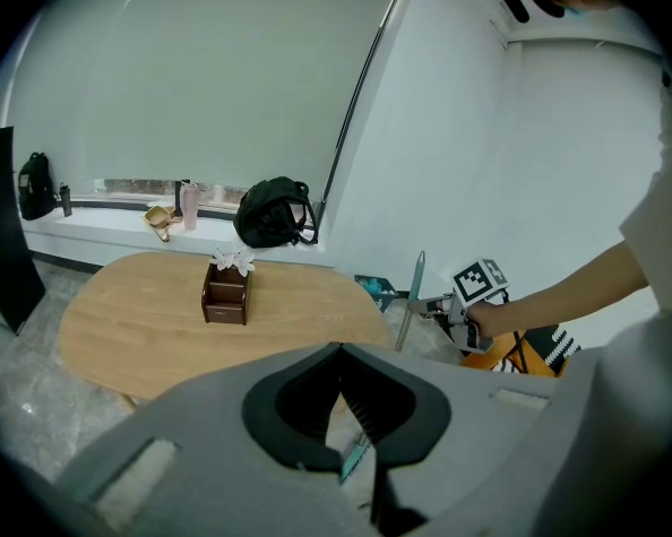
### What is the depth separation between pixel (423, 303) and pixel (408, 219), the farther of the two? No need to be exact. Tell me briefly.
72 cm.

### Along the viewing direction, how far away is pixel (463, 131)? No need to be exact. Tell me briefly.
78 cm or so.

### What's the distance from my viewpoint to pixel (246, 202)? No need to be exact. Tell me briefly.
Approximately 71 cm.

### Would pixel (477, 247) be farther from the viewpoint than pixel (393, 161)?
Yes.

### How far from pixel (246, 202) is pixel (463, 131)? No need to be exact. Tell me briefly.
It's about 140 cm.

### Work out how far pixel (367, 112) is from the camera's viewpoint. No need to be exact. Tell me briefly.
Somewhere near 65 cm.

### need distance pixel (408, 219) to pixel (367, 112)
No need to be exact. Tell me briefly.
About 68 cm.

